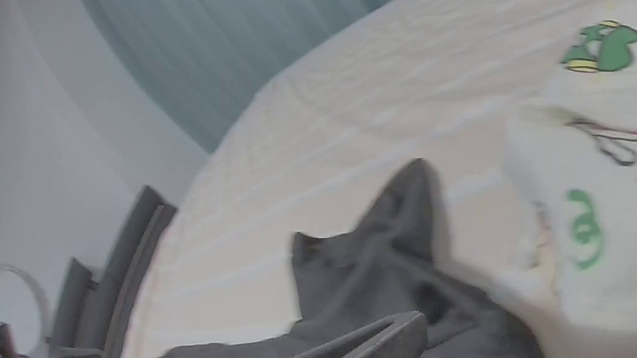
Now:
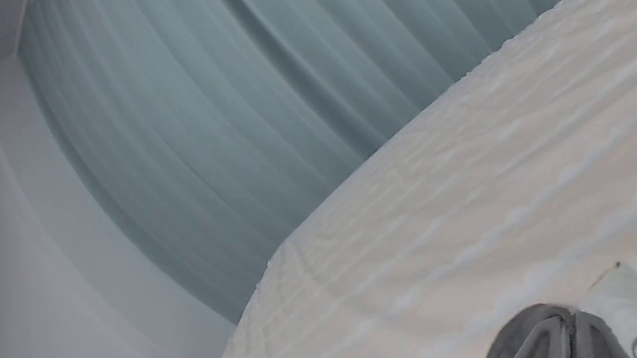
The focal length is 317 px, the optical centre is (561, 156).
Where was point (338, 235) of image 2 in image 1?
[333, 71]
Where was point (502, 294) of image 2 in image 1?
[461, 113]
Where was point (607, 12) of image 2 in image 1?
out of view
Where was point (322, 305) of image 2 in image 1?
[310, 122]
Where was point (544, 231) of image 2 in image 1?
[506, 77]
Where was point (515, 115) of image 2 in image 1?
out of view
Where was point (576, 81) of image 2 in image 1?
out of view
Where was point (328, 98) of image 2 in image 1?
out of view
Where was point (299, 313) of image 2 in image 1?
[286, 130]
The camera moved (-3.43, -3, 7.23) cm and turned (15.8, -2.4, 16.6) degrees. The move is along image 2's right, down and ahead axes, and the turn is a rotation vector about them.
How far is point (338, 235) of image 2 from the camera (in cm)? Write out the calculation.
Match in image 1: (333, 71)
Lens distortion: too large to triangulate
Estimated depth ≈ 52.7 cm
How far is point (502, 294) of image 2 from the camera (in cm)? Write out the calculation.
Match in image 1: (461, 113)
Lens distortion: too large to triangulate
Estimated depth ≈ 20.1 cm
